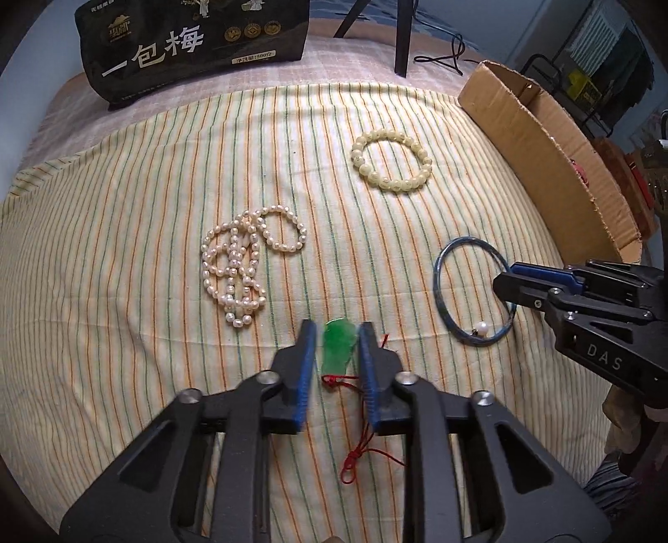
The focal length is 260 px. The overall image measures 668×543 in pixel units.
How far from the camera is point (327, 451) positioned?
0.103m

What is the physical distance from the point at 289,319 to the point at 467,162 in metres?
0.187

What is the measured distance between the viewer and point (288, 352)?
3.80 inches

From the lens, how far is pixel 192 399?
2.53 inches

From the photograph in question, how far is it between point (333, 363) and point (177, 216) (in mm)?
121

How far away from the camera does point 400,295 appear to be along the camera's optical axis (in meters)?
0.136

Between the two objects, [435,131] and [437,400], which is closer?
[437,400]

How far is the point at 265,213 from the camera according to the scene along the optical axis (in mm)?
141

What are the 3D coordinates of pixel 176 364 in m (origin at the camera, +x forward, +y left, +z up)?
(0.105, 0.079, -0.051)

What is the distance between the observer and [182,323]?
11.2 cm

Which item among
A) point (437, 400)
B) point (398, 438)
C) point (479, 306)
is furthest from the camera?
point (479, 306)

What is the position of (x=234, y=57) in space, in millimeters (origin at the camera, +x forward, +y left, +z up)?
(184, 101, 209)

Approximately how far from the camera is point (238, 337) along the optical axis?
4.56 inches

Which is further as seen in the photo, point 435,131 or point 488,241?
point 435,131

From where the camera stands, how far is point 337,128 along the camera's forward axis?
17.3 cm

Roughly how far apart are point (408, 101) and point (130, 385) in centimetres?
30.3

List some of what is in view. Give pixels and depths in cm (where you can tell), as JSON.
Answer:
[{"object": "green jade pendant", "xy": [339, 349], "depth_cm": 12.1}, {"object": "red cord", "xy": [355, 455]}, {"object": "cream bead bracelet", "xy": [390, 161]}, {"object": "pearl strand", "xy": [242, 263]}, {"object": "bangle", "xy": [474, 293]}]

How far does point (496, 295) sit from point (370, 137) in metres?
0.142
